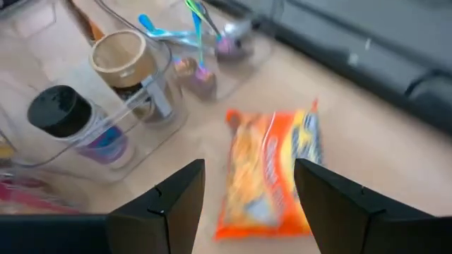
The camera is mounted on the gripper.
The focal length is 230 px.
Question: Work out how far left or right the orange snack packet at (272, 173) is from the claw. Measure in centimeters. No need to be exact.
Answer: 3 cm right, more or less.

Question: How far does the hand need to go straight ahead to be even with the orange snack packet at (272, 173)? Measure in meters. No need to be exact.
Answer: Estimated 0.10 m.

